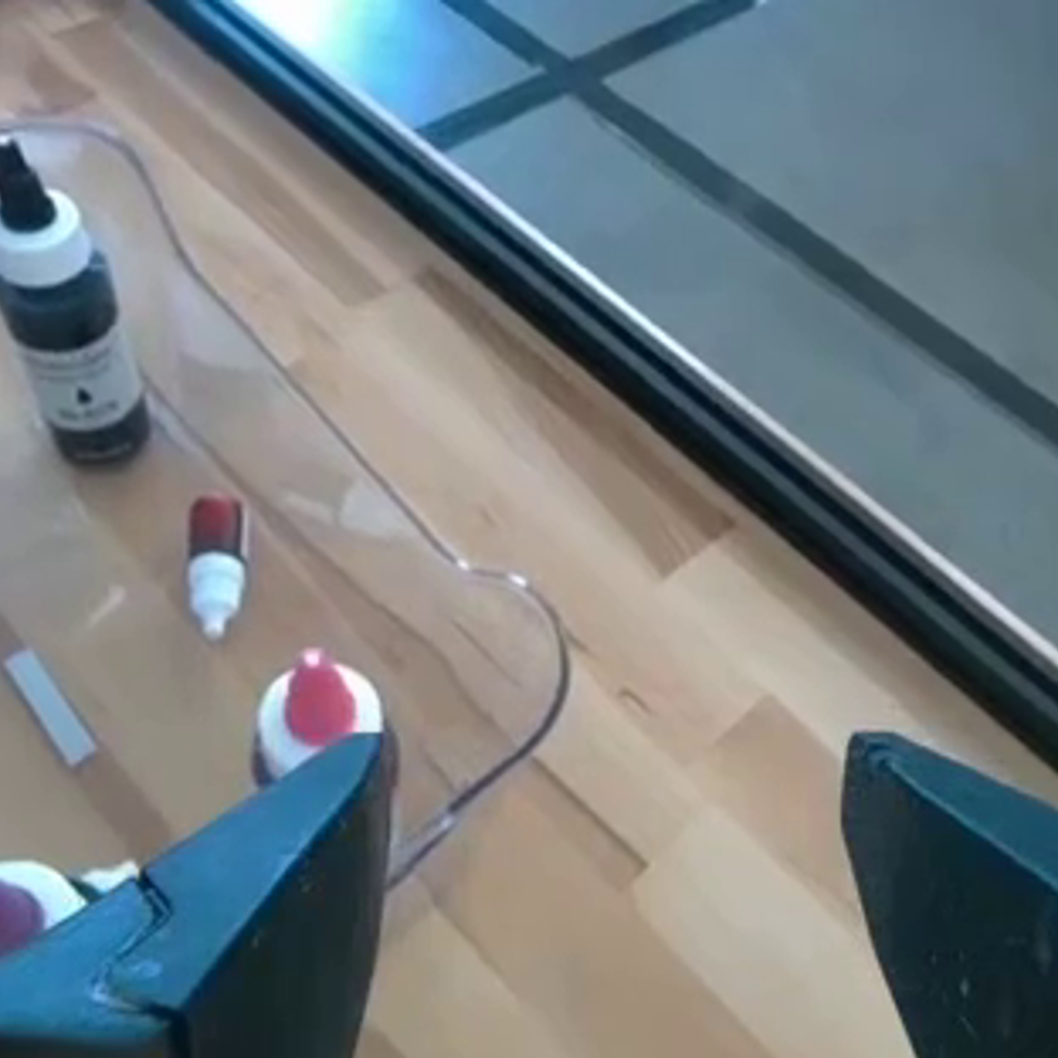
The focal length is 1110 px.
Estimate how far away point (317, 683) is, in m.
0.227
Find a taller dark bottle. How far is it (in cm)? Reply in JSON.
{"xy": [55, 300], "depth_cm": 33.1}
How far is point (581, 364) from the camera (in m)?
0.447
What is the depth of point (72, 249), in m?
0.325
